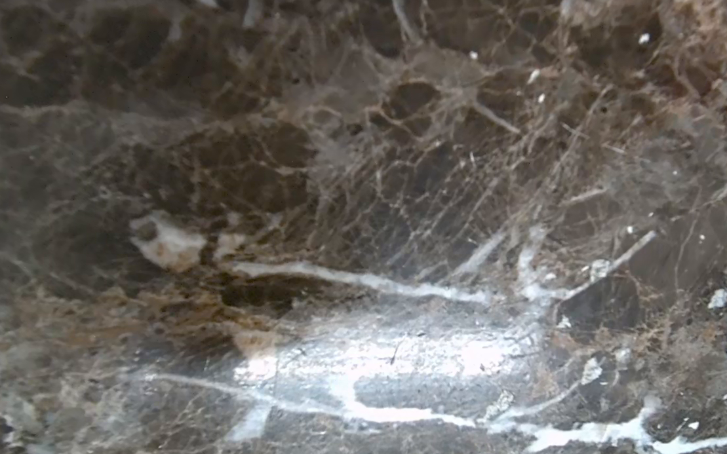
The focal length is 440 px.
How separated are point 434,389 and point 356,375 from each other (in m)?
0.028

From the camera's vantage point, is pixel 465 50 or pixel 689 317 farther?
pixel 689 317

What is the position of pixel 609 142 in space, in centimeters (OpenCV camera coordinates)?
(8.1, -2.6, 14.1)

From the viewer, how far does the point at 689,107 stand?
0.475ft

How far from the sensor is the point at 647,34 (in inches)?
5.35

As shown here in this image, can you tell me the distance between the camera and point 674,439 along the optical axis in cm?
17.8

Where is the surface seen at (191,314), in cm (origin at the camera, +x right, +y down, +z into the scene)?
(-4.6, 2.3, 12.3)

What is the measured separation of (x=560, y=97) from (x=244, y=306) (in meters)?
0.110

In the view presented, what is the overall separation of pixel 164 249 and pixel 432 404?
9.5cm

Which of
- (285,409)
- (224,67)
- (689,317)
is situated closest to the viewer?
(224,67)

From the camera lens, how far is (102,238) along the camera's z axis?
4.55 inches

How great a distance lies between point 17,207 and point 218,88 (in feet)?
0.173

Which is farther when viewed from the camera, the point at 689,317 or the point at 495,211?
the point at 689,317

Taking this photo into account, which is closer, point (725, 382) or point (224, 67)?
point (224, 67)

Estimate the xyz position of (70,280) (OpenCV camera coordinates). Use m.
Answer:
(-0.072, 0.013, 0.116)

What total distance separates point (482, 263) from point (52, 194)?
0.116m

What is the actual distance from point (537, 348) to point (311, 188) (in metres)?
0.096

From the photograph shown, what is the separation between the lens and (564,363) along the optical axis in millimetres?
155

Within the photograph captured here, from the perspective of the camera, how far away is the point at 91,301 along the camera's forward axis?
118 mm

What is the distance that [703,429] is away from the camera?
18.1 cm

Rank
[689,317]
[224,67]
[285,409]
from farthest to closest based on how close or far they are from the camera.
[689,317]
[285,409]
[224,67]

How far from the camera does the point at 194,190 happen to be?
4.64 inches

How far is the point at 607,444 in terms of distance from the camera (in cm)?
17.0
